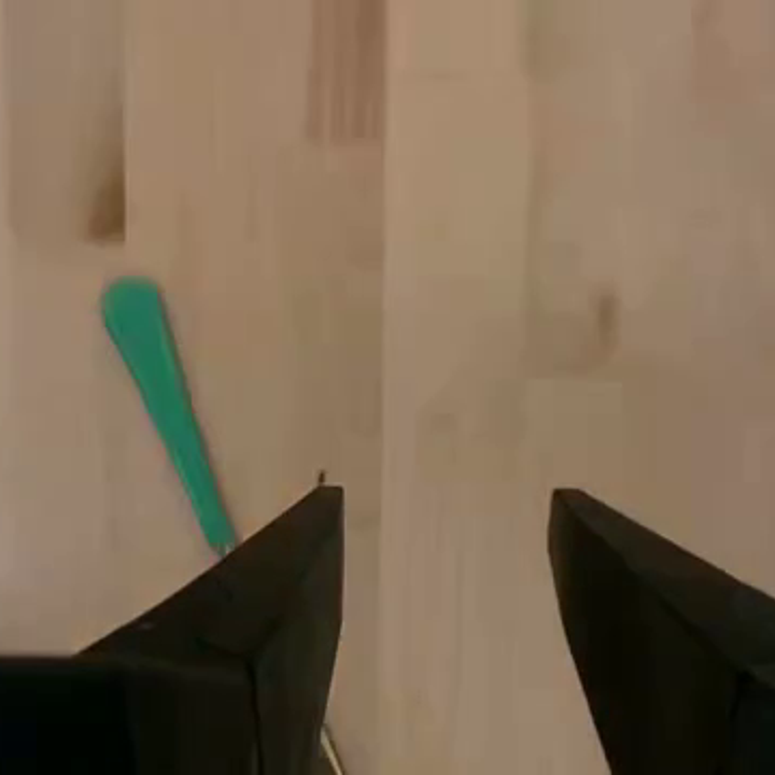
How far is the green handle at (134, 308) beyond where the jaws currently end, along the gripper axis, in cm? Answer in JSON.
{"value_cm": 14.6}
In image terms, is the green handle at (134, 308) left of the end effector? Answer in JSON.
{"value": true}
